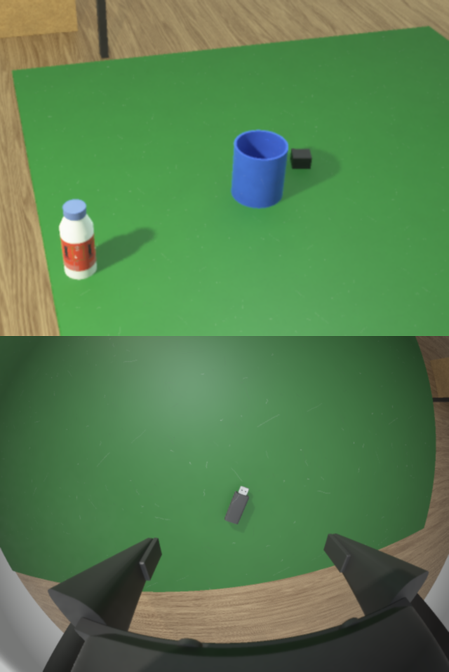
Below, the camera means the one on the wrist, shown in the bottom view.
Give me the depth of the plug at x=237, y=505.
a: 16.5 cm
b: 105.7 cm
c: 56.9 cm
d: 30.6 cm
a: 16.5 cm
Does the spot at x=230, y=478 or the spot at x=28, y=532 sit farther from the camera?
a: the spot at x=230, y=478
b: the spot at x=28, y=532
b: the spot at x=28, y=532
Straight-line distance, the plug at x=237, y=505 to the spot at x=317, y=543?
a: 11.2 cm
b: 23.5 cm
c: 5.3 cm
a: 11.2 cm
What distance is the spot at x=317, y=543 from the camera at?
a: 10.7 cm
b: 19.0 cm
b: 19.0 cm
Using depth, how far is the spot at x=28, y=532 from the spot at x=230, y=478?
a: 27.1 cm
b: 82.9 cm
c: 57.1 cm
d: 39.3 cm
d: 39.3 cm
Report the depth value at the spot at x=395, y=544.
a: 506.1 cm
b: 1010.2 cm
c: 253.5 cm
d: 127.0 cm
d: 127.0 cm
